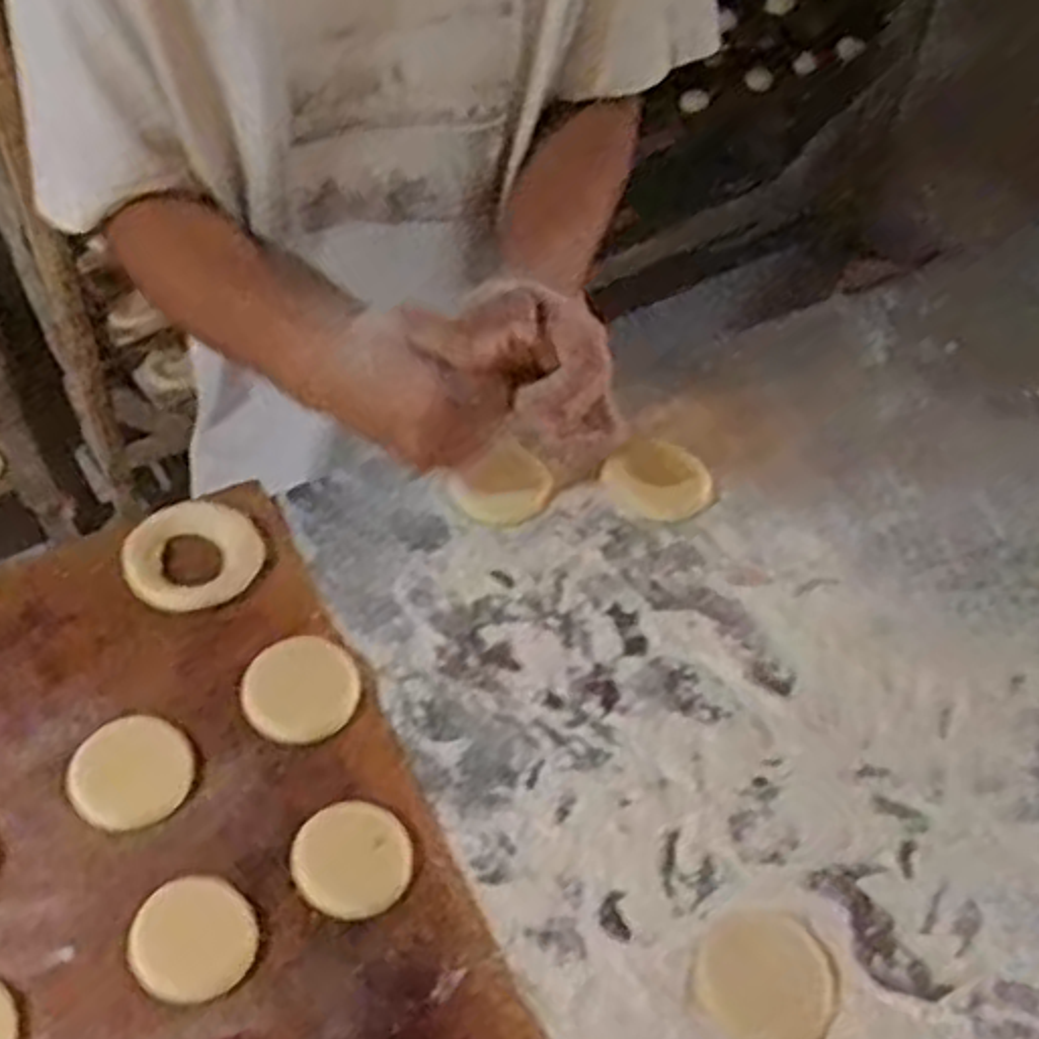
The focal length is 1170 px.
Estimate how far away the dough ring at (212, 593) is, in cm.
72.5
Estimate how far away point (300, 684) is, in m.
0.66
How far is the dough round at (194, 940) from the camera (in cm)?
58.4
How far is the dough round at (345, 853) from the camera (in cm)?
60.9
